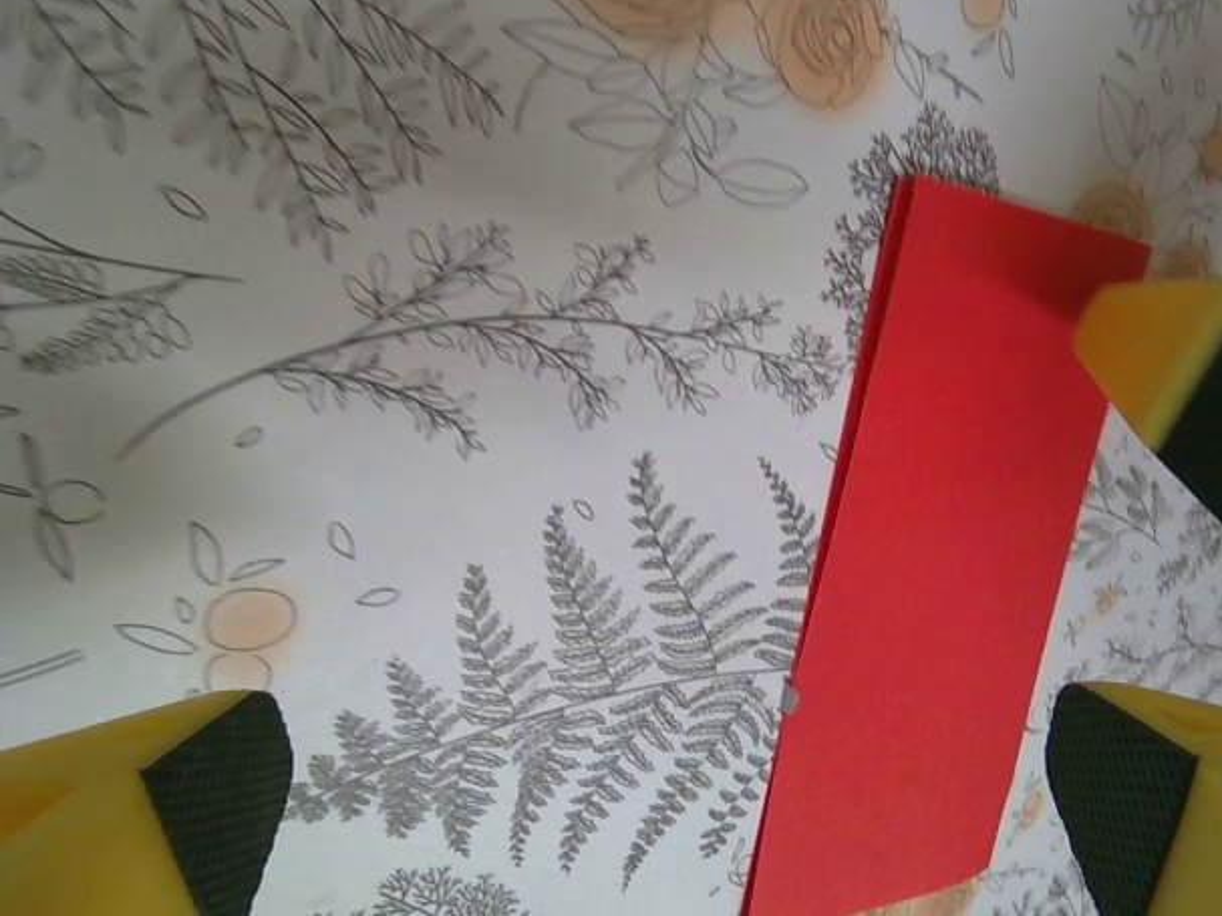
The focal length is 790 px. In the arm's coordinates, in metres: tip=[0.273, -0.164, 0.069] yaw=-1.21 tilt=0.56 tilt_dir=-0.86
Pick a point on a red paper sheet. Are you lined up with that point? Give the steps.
Red paper sheet: pixel (977, 413)
Spot straight below the gripper: (501, 554)
Gap right in the image: about 0.122 m
Gap up in the image: about 0.009 m
Image right, in the arm's axes = (cos(yaw), sin(yaw)) = (cos(-1.21), sin(-1.21)) = (0.353, -0.936)
Image up, in the arm's axes = (-sin(yaw), cos(yaw)) = (0.936, 0.353)
Move = gap right * image right + gap up * image up = 0.122 * (0.353, -0.936) + 0.009 * (0.936, 0.353) = (0.051, -0.111) m
Goal = tip + move = (0.273, -0.164) + (0.051, -0.111) = (0.324, -0.275) m
Length of the move = sqrt(0.051^2 + (-0.111)^2) = 0.122 m
Lined up (within 0.02 m)? 0.122 >= 0.02, so no
